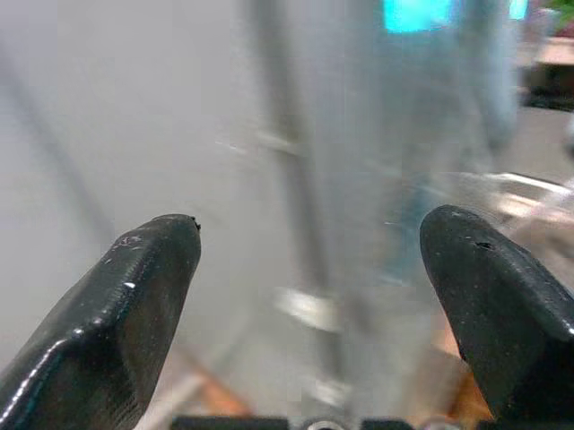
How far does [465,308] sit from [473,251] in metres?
0.013

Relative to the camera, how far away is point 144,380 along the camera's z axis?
70 millimetres

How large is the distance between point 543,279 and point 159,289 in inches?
2.78

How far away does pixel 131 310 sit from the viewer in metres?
0.061

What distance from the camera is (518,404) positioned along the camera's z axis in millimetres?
65

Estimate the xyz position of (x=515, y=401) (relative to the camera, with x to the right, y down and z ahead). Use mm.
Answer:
(40, 34, 65)

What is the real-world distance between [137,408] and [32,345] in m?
0.024

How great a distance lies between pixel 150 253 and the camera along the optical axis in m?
0.071

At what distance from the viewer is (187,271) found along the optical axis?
3.65 inches

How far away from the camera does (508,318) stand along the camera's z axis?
0.066 m

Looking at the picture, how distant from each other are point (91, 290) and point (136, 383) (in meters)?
0.020

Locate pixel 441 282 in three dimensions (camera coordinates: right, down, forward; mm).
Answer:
(38, 17, 91)

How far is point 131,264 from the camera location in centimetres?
6.7

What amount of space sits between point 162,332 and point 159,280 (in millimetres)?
13

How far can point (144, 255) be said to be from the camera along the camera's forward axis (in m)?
0.069

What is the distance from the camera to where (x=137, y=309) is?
6.3cm

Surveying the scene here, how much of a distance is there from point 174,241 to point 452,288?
6.5cm

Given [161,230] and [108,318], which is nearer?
[108,318]

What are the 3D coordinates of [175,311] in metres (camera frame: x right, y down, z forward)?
(-0.027, 0.023, 0.085)
